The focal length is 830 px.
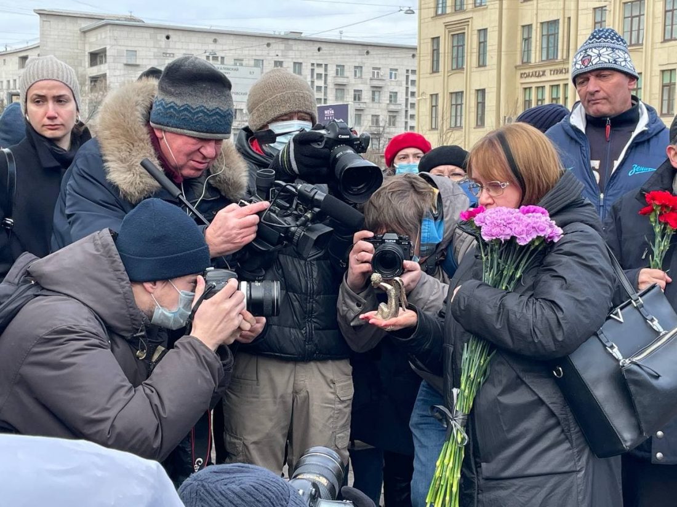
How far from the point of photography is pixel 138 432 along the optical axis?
7.66ft

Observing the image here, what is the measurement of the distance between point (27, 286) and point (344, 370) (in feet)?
4.81

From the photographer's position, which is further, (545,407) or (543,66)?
(543,66)

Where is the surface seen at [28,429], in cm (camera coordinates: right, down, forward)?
(-87, 50, 235)

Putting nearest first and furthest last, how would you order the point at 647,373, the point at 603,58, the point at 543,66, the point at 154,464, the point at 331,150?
the point at 154,464 < the point at 647,373 < the point at 331,150 < the point at 603,58 < the point at 543,66

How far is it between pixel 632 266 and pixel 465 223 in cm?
86

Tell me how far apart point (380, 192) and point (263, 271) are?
648 mm

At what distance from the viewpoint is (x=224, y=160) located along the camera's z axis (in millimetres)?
3523

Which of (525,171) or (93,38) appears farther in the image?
(93,38)

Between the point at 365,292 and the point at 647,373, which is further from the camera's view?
the point at 365,292

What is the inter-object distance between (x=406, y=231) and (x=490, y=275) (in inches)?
26.7

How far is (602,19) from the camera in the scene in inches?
1318

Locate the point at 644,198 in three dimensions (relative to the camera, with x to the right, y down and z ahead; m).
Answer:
(1.28, -0.23, 3.48)

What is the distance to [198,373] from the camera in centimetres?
251

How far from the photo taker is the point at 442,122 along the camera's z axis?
39562mm

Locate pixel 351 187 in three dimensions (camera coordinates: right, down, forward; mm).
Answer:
(50, -265, 3332)

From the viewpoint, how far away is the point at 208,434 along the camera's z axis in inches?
124

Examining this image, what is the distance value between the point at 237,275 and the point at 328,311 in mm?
404

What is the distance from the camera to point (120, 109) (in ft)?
11.0

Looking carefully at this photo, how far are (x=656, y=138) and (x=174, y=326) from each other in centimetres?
256

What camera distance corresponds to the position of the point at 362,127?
65.6 metres

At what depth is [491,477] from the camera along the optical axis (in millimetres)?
2764

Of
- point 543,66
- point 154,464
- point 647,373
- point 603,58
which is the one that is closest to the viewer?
point 154,464
